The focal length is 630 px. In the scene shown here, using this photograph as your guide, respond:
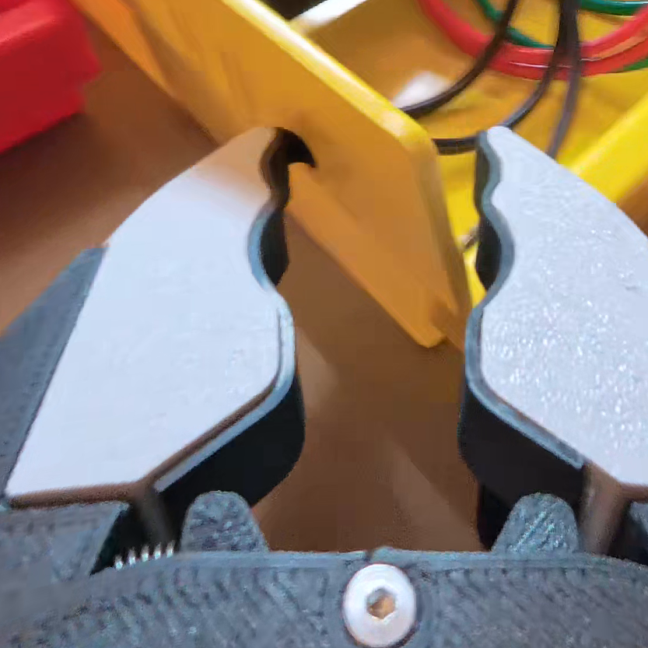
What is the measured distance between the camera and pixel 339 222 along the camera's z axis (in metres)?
0.15

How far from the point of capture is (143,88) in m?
0.23

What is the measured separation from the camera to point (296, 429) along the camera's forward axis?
0.08 metres

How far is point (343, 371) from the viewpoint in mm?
181

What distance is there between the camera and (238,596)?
0.06m

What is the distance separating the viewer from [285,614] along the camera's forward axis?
56 millimetres

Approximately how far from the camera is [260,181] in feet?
0.35

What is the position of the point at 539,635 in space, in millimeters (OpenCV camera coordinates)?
(17, 23, 54)

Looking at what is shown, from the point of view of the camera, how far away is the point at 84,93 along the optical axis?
233 mm

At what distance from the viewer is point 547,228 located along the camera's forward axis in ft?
0.31
